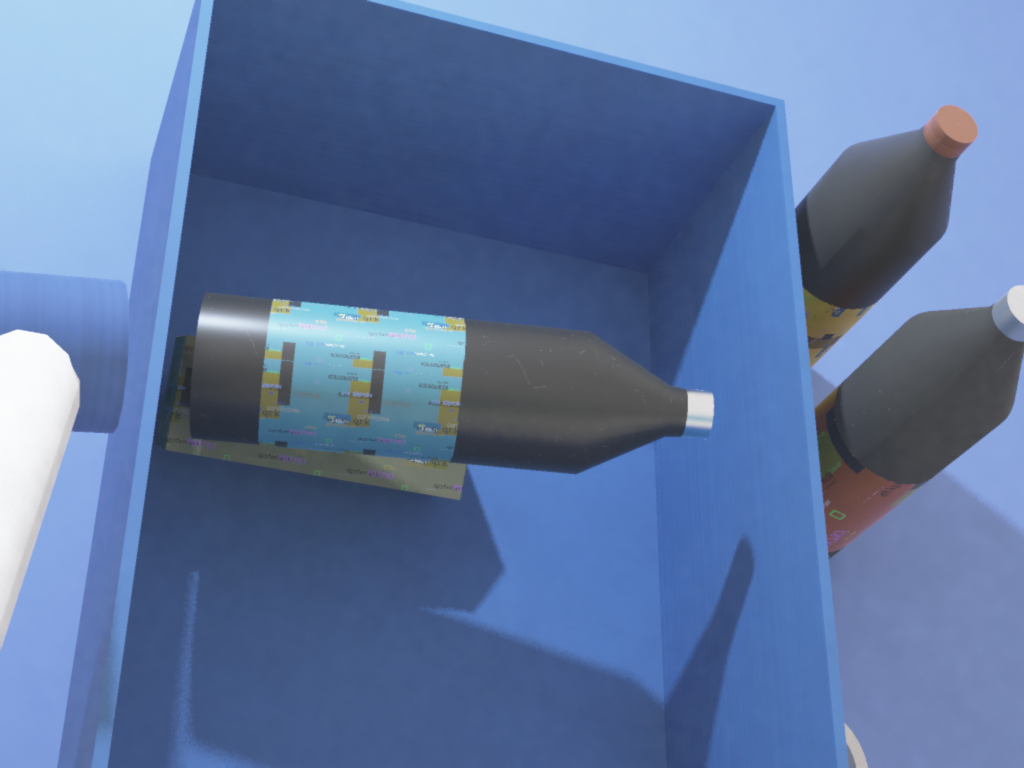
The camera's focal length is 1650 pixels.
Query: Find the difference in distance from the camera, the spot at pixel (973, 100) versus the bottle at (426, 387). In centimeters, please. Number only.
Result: 59.9
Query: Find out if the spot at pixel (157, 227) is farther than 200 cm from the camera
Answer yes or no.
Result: no
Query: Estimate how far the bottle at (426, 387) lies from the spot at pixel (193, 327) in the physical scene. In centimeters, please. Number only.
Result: 25.5
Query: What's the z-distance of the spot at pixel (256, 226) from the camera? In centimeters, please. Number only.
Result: 120.1
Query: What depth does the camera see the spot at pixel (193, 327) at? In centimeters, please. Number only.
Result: 114.2
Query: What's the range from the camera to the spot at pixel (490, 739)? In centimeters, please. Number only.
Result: 107.0
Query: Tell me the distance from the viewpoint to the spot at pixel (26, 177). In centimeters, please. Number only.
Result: 115.7
